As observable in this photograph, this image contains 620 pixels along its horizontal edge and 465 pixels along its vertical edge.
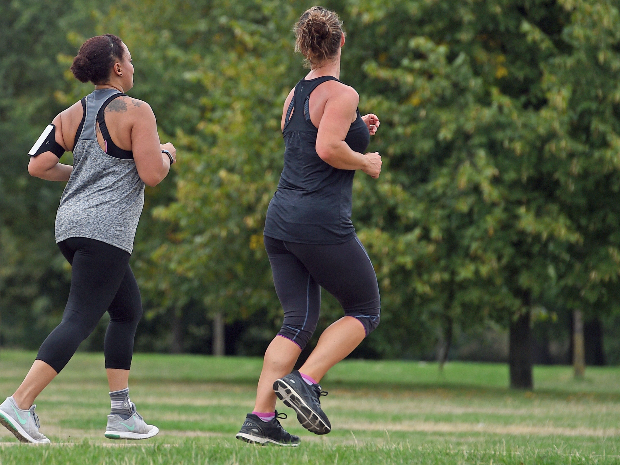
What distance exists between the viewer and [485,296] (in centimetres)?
2597

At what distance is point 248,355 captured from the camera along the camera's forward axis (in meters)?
78.9

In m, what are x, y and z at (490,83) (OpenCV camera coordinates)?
(2.80, -2.30, 26.61)

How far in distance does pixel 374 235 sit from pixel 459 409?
3.86 meters

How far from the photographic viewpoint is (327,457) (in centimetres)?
762

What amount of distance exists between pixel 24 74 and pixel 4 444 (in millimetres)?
41660

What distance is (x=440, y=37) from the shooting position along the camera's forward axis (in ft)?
91.7

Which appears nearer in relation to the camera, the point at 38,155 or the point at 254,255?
the point at 38,155

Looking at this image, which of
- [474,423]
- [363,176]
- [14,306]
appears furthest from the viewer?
[14,306]

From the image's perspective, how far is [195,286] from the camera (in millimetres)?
31735

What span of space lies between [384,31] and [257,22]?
9.52 meters

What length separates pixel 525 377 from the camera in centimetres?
3081

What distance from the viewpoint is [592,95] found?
24.4 metres

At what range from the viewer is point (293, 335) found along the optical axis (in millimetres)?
8531

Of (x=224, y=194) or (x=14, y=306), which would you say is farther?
(x=14, y=306)

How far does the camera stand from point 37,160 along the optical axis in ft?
29.7

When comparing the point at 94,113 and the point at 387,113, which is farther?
the point at 387,113

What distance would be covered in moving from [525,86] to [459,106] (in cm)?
225

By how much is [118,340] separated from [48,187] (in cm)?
3896

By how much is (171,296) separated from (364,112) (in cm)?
755

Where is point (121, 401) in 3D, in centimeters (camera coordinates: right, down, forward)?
(-101, 91, 925)

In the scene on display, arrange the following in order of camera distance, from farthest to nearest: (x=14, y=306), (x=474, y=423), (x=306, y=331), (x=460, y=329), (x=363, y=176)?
(x=14, y=306) → (x=460, y=329) → (x=363, y=176) → (x=474, y=423) → (x=306, y=331)

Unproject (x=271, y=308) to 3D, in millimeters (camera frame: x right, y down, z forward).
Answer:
(-701, 1397, 31469)
